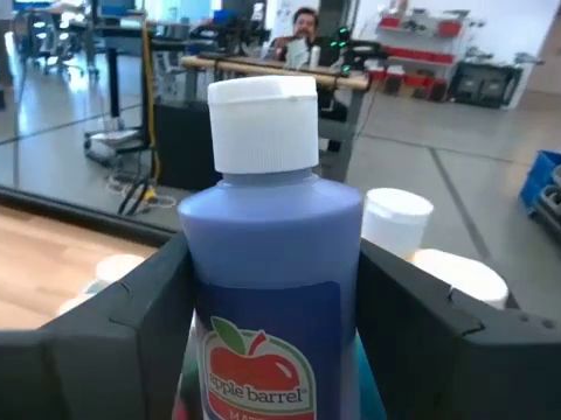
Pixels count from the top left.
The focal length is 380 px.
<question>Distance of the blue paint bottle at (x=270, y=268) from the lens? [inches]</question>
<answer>I'd say 3.3 in.</answer>
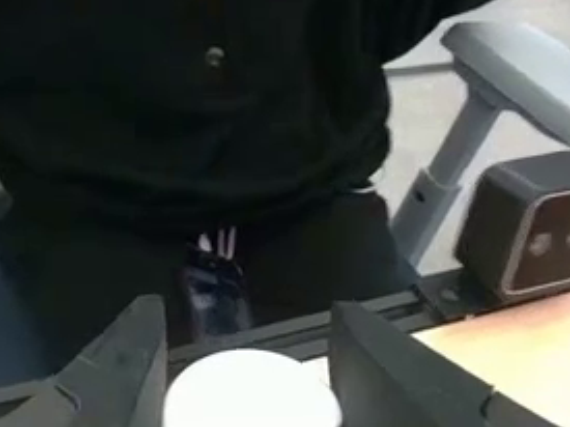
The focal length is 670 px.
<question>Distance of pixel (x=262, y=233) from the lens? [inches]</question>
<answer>I'd say 25.3 in.</answer>
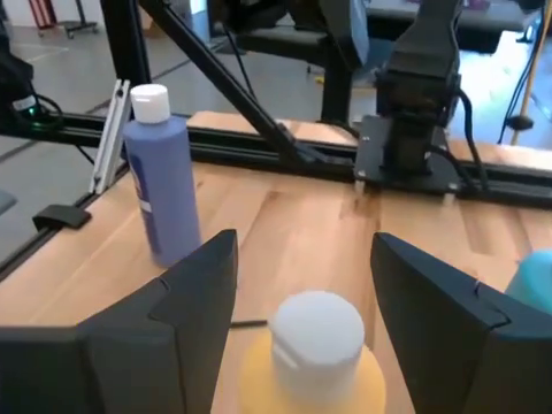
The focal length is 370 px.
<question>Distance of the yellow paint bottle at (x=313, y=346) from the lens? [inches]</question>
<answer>I'd say 4.0 in.</answer>
